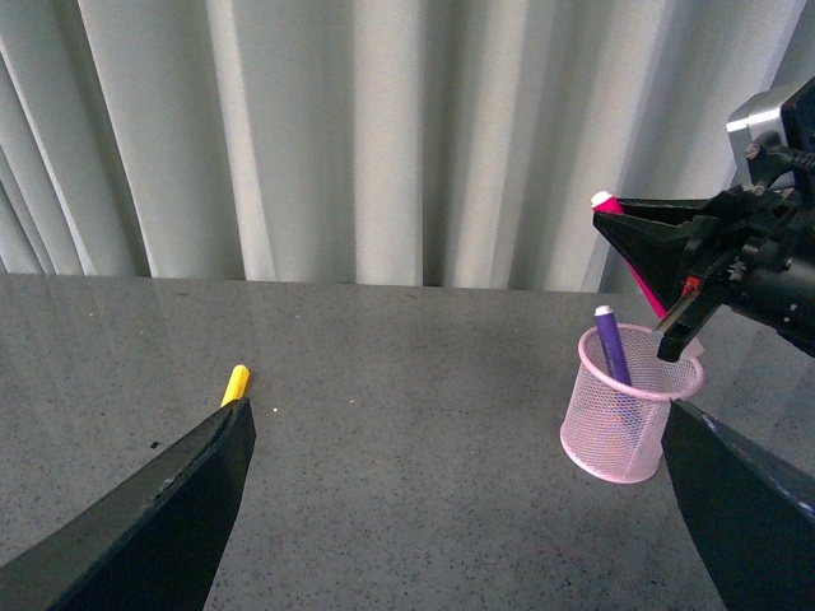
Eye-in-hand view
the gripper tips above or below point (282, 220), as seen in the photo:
below
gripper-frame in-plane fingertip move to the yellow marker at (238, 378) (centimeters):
17 to the left / 22 down
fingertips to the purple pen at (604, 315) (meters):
0.32
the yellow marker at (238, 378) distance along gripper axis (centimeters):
30
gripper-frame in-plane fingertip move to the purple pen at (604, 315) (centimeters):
14 to the right / 13 down
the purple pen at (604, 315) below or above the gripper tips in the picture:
above
